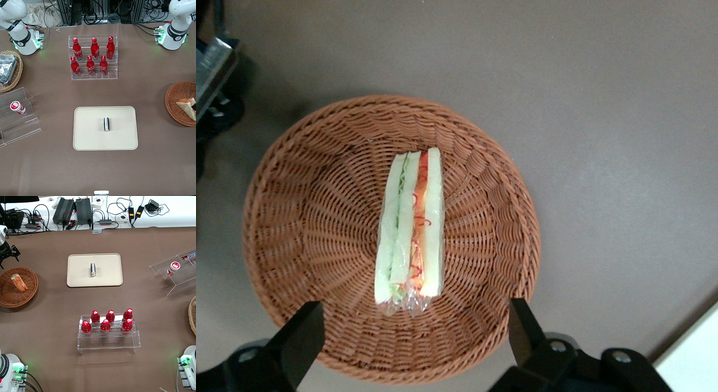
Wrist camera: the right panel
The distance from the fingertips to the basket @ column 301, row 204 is 248 mm.
